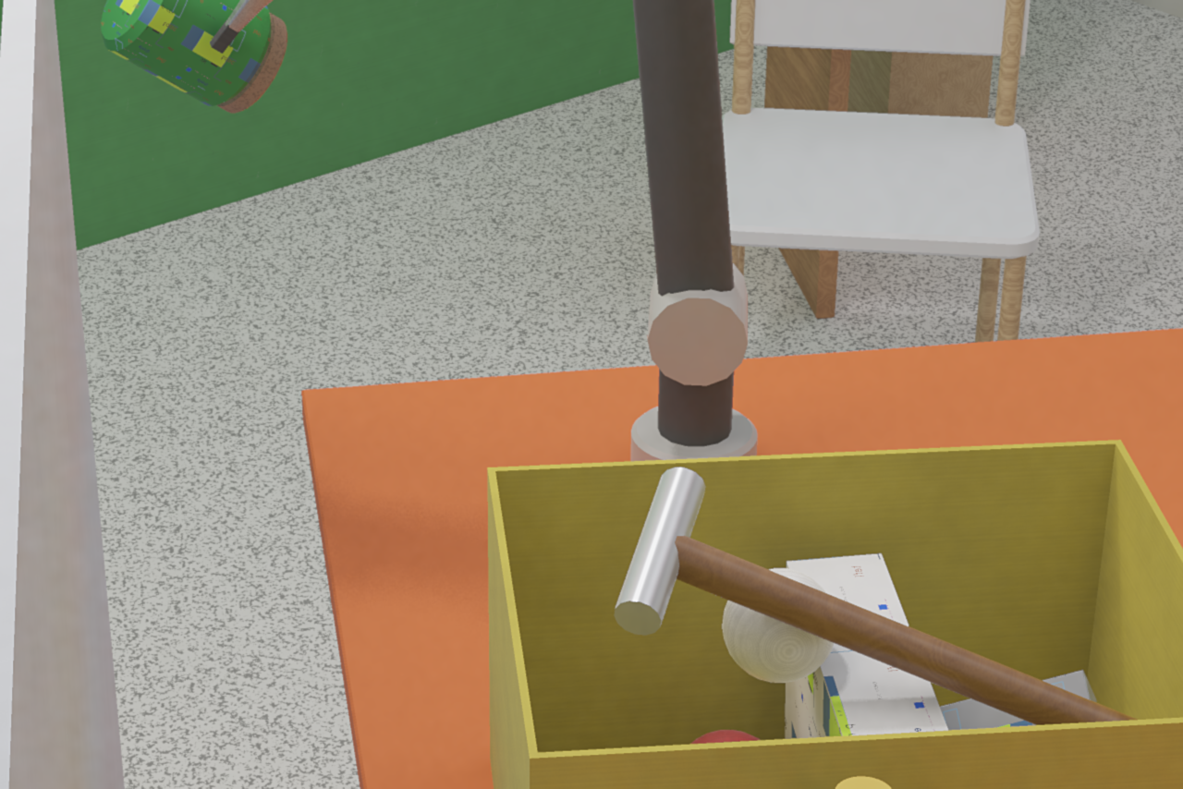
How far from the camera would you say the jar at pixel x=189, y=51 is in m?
1.88 meters
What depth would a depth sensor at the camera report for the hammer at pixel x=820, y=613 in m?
1.50 meters
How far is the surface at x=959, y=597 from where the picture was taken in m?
1.72 meters
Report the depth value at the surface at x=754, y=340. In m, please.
4.24 meters
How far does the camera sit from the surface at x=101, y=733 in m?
1.90 meters
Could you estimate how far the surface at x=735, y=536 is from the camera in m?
1.68 meters
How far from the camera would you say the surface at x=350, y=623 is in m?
1.88 meters
